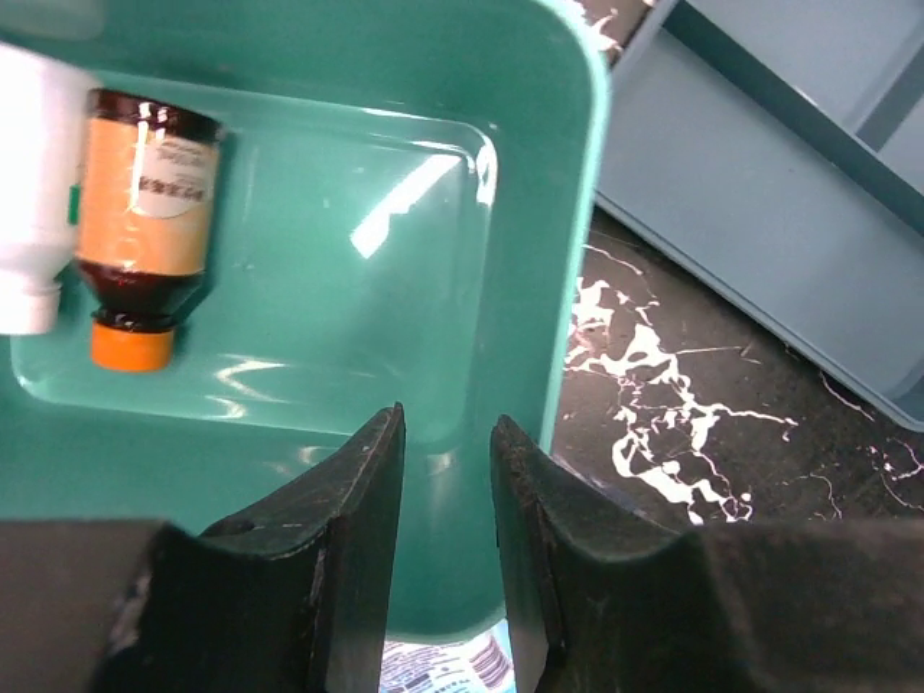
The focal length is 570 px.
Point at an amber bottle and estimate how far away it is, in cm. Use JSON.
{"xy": [152, 150], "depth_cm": 19.0}
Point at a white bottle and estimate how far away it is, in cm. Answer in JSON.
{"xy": [44, 93], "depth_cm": 18.8}
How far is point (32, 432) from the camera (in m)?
0.23
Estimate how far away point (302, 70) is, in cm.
19.9
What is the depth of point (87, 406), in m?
0.25
